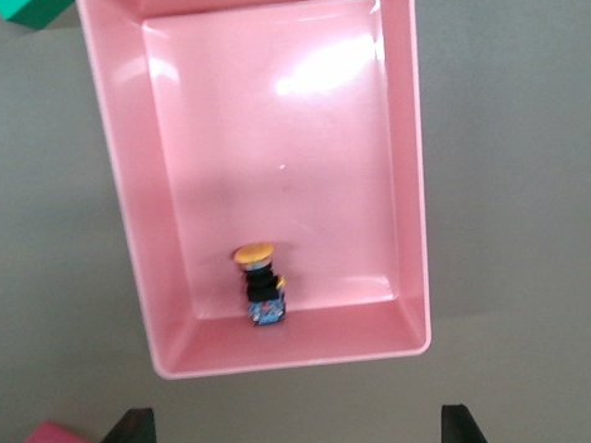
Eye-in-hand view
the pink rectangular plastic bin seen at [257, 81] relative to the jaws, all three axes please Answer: left: 5.6 centimetres, then up: 17.1 centimetres, then forward: 31.5 centimetres
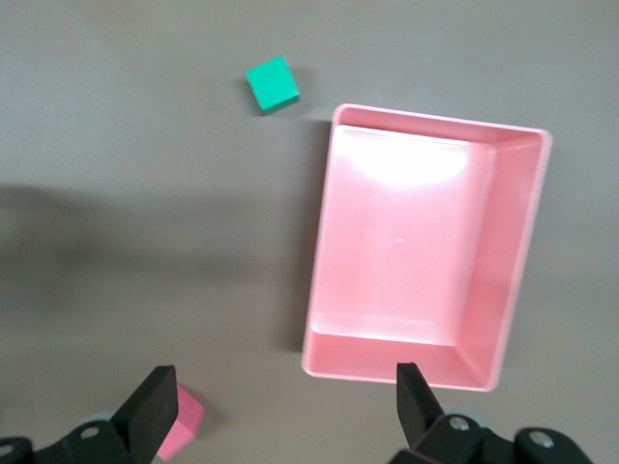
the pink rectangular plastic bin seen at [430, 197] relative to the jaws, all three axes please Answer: right: 18.0 centimetres, then up: 6.8 centimetres, then forward: 36.4 centimetres
